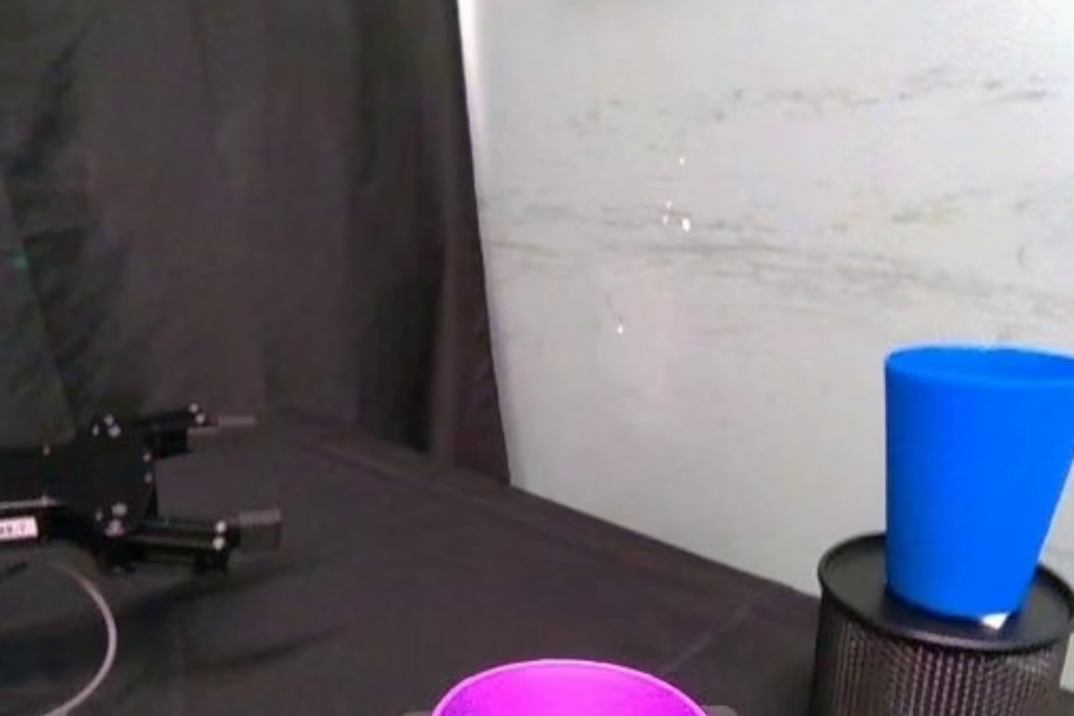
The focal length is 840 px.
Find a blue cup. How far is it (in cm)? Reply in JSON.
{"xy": [986, 424], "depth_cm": 24.7}
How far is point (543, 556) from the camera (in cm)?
54.5
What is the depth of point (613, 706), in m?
0.16
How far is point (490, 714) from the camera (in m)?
0.16
